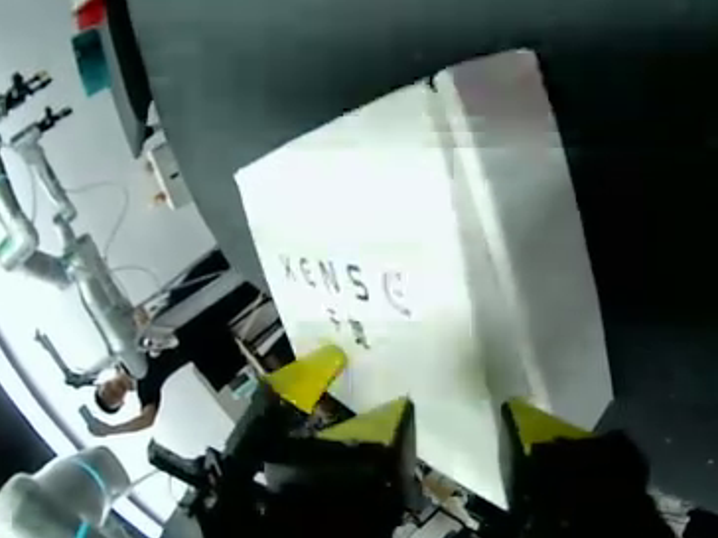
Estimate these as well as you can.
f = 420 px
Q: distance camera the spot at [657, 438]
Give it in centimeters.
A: 13.6
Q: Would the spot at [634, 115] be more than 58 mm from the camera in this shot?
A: Yep.
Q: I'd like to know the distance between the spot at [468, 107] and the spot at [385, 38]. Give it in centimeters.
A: 7.4
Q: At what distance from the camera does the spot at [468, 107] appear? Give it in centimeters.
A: 9.0
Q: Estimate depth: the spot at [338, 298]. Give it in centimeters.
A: 18.6
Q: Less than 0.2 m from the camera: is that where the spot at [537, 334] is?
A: Yep.
